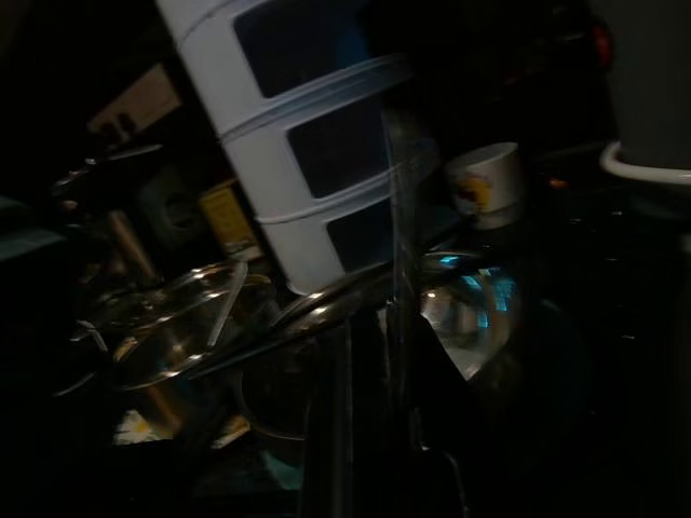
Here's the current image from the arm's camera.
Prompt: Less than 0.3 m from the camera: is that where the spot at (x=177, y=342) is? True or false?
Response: False

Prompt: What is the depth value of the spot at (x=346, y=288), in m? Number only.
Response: 0.282

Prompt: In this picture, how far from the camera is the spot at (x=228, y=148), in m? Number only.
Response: 0.467

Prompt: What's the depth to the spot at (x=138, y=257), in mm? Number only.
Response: 706

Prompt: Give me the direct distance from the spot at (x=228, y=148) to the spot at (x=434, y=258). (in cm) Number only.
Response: 28.4

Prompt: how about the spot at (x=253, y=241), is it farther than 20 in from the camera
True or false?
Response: True

